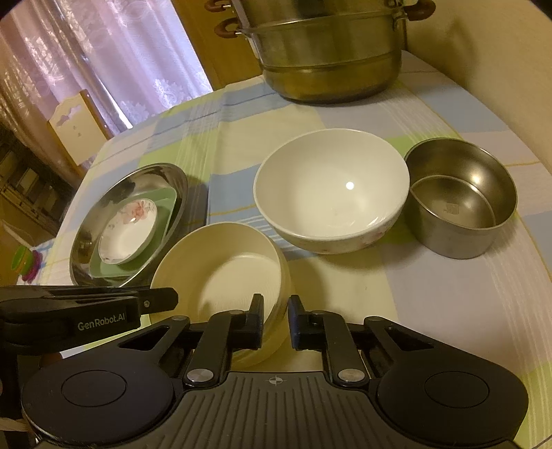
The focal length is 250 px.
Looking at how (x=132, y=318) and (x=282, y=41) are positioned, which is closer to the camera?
(x=132, y=318)

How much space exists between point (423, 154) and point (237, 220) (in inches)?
8.27

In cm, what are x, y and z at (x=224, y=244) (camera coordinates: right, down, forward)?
(-4.1, 0.4, 20.5)

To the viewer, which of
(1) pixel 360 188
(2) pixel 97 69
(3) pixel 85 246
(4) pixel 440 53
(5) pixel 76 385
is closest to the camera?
(5) pixel 76 385

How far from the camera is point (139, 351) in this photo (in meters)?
0.063

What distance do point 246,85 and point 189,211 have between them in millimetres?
373

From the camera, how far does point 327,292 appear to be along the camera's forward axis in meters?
0.209

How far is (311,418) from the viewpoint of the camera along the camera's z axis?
1.71 inches

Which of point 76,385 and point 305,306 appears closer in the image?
point 76,385

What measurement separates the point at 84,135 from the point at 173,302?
1.479m

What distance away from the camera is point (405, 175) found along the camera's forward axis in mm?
172

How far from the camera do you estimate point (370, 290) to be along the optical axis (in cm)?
19.8

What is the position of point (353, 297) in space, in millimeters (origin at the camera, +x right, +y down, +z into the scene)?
(63, 47, 199)

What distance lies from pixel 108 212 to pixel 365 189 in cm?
37.1

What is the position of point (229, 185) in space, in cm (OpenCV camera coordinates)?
(-5.8, -6.7, 32.1)

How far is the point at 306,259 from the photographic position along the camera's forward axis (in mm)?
231

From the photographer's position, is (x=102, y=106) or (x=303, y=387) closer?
(x=303, y=387)

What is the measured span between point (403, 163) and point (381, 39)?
24.8 centimetres

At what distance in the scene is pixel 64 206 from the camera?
5.500 feet

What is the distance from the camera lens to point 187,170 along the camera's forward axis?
0.375 m

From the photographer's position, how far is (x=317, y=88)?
33.8 cm

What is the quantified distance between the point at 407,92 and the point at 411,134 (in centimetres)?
13.5

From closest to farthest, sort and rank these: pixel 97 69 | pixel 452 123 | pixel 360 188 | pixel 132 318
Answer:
pixel 132 318 → pixel 360 188 → pixel 452 123 → pixel 97 69
